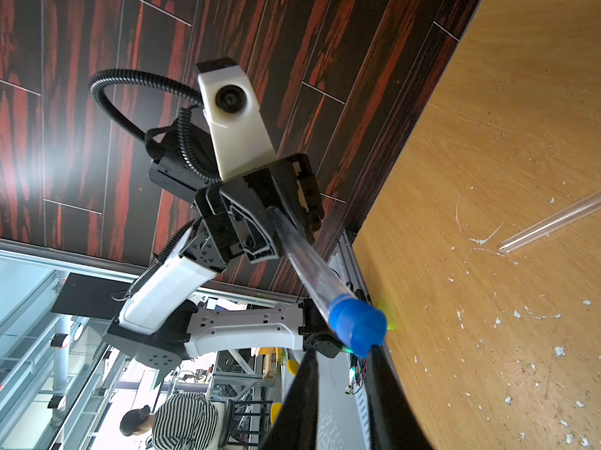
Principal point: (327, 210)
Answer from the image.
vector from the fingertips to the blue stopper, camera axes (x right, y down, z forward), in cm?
(0.7, -0.9, 0.6)
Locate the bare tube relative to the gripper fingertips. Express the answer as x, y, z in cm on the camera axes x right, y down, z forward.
(25.4, -4.5, 19.2)
